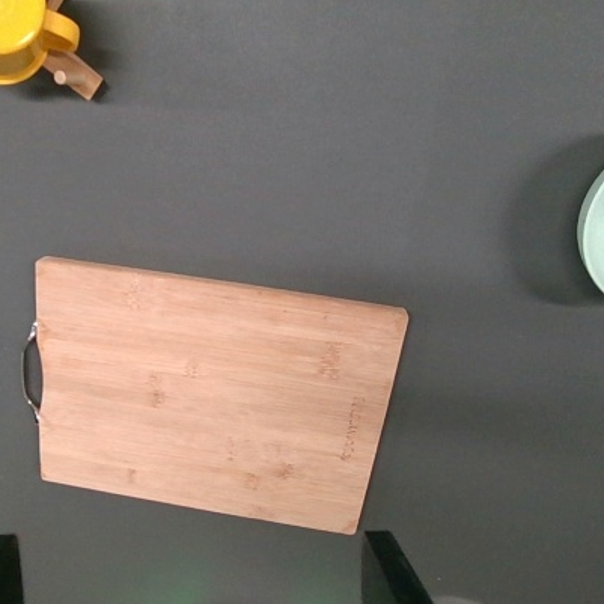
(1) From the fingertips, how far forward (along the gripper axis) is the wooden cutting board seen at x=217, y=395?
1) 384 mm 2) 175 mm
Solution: 1
